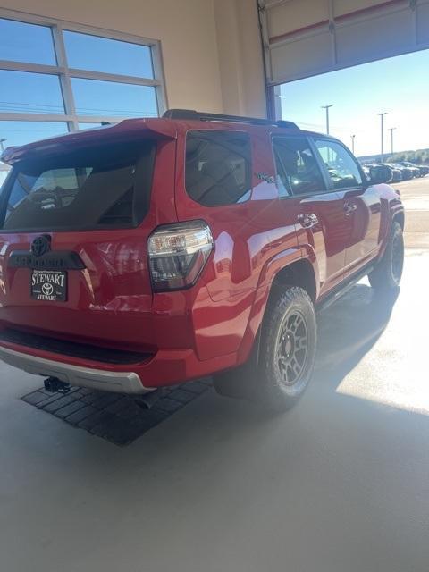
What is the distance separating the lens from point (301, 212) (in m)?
2.73

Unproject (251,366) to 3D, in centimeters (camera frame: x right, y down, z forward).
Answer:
(21, 45, 237)

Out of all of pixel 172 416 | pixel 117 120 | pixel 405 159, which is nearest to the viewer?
pixel 172 416

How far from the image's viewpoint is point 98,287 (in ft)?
6.42

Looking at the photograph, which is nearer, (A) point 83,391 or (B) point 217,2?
(A) point 83,391

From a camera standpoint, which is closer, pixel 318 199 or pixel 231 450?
pixel 231 450

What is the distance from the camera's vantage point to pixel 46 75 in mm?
6227

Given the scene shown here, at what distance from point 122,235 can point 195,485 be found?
130 cm

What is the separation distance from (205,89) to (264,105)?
123 cm

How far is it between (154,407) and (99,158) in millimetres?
1678

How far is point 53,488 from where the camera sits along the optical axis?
2219 mm

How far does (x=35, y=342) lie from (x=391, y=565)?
1.94 meters

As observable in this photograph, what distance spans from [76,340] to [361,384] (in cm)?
193

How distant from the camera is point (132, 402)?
9.82 feet

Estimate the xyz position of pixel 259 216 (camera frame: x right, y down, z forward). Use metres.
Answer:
(0.24, -0.38, 2.29)

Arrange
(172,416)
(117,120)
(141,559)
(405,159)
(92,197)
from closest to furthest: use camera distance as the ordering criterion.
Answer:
(141,559) → (92,197) → (172,416) → (117,120) → (405,159)

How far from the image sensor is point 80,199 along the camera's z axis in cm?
211

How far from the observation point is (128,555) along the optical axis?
5.80 feet

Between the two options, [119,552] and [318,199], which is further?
[318,199]

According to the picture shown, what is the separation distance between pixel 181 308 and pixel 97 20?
21.1ft

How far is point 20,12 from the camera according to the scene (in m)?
5.62

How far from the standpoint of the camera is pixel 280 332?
2.51 meters

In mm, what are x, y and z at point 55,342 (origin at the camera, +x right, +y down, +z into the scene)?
(-841, 301, 2236)
